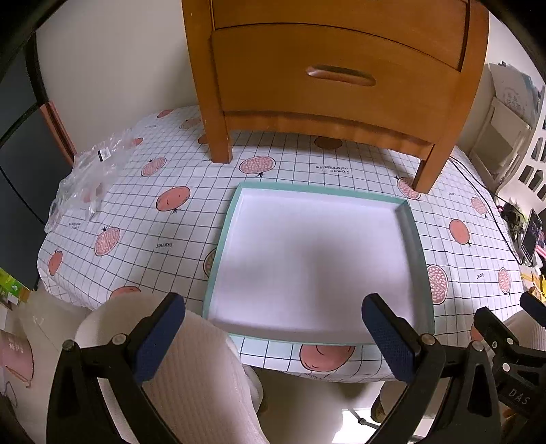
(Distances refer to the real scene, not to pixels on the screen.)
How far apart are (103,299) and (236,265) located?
0.239 meters

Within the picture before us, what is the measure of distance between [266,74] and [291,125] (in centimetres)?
9.8

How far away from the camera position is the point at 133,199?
0.369 meters

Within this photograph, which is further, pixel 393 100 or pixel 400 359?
pixel 393 100

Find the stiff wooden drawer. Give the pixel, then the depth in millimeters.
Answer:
(327, 71), 224 millimeters

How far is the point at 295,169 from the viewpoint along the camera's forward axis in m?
0.387

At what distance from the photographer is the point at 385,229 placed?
0.970 ft

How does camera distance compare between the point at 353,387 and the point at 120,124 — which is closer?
the point at 353,387

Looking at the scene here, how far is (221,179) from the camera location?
1.246 feet

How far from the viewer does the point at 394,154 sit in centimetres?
42.7

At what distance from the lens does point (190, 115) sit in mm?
586

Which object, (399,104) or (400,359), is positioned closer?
(400,359)

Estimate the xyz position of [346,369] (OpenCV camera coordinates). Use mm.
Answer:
(87, 159, 195)

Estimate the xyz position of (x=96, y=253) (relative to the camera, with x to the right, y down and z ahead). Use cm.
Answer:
(-33.7, 4.2, 29.5)

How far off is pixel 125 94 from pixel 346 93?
0.931 meters

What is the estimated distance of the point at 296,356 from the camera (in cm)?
20.8

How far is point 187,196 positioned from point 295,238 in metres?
0.213

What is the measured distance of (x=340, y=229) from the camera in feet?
0.986
